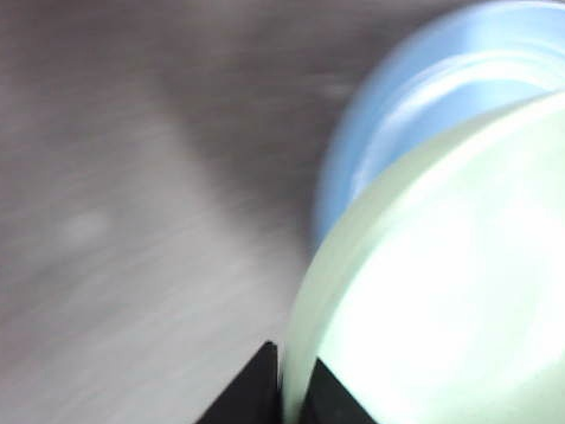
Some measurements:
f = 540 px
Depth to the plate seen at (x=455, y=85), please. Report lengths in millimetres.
about 250 millimetres
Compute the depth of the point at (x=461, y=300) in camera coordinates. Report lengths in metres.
about 0.15 metres
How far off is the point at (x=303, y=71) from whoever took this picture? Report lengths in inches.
about 9 inches
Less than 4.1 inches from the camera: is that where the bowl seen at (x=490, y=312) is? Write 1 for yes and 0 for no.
0
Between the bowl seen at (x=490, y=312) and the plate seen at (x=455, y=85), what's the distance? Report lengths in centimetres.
about 13 centimetres
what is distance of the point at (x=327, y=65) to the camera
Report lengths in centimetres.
about 24 centimetres
